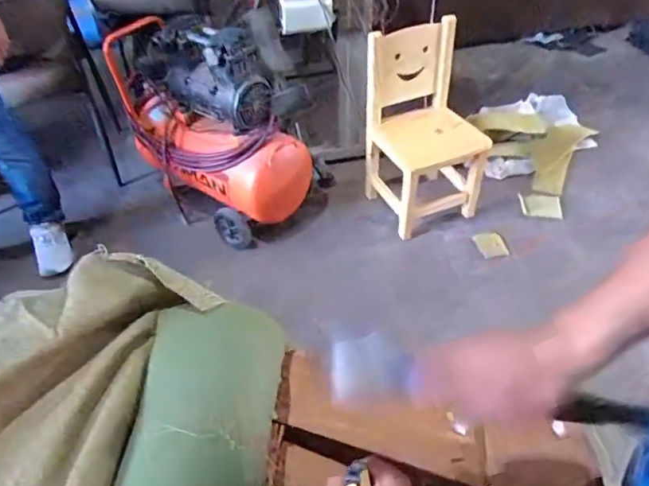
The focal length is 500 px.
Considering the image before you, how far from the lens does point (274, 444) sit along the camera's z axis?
45.8 centimetres

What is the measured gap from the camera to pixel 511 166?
1977mm

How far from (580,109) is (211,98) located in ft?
5.70

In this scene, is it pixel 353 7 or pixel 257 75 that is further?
pixel 353 7

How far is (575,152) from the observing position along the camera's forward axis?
82.18 inches

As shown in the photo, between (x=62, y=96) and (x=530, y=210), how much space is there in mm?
1665

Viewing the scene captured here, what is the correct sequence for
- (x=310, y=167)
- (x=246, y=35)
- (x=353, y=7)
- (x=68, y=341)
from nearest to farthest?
1. (x=68, y=341)
2. (x=246, y=35)
3. (x=353, y=7)
4. (x=310, y=167)

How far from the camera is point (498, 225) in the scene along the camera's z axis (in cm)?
179.3

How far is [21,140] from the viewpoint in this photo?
1.54 m

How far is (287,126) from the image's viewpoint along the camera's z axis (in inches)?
75.31

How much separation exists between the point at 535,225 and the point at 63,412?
1.69 meters

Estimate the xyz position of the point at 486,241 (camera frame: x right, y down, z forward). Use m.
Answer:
(0.554, -0.006, 1.724)

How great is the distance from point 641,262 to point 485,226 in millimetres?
1491

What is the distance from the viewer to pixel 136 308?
506mm

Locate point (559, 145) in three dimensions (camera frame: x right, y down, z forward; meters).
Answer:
(0.986, -0.408, 2.107)

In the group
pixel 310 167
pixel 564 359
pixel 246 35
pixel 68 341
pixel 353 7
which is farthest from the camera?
pixel 310 167

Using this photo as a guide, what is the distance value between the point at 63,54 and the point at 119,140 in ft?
1.08

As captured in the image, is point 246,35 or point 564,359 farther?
point 246,35

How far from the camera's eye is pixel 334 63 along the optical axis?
180.0 cm

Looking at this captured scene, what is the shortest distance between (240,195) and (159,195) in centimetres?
38.7

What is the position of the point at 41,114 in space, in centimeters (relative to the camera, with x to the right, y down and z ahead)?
(-90.0, -40.7, 158.3)

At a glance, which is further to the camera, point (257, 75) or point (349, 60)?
point (349, 60)

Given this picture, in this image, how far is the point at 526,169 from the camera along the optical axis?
6.557 feet
